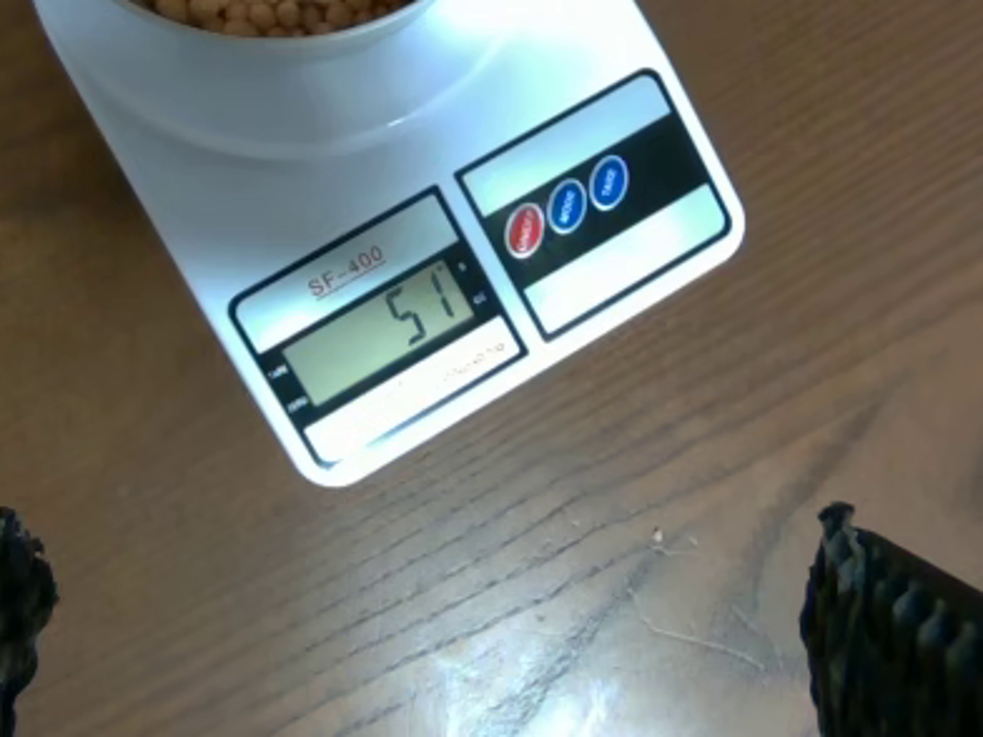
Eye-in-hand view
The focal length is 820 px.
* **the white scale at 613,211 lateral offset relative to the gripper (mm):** right 53
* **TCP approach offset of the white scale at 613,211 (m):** 0.153
